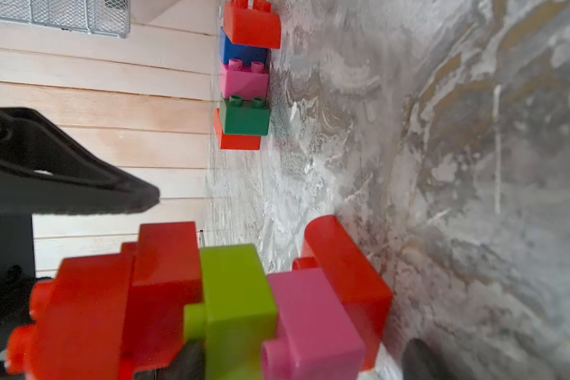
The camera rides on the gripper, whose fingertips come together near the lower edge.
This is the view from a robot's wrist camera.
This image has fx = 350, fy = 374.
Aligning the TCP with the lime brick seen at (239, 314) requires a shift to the left.
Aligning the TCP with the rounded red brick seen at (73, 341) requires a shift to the left.
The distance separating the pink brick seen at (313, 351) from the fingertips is 11 mm.
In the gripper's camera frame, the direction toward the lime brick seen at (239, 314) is up.
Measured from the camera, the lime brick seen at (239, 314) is 91 mm away.
